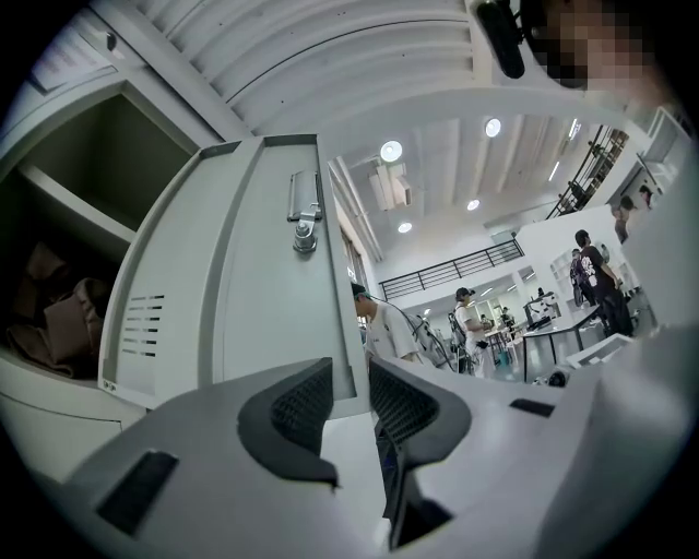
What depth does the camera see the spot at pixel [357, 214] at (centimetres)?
445.8
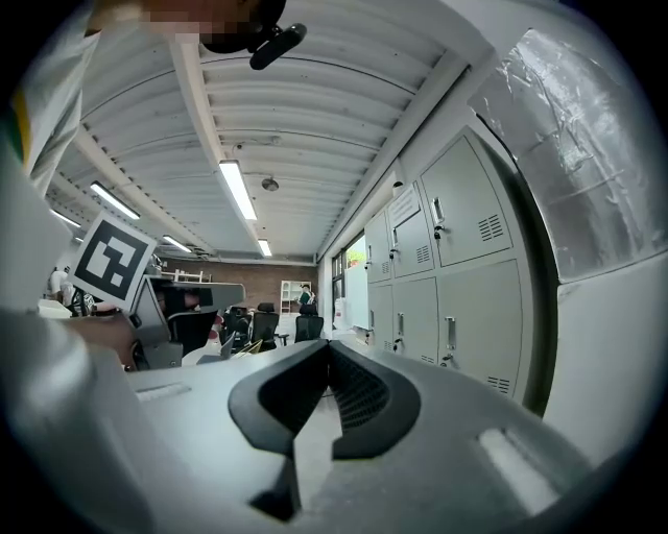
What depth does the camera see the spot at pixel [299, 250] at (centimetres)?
462.3
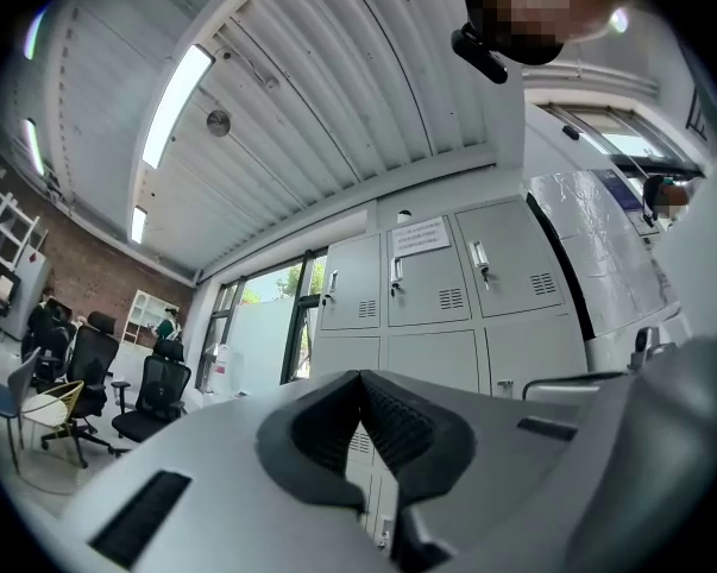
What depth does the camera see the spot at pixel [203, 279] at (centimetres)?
335.7
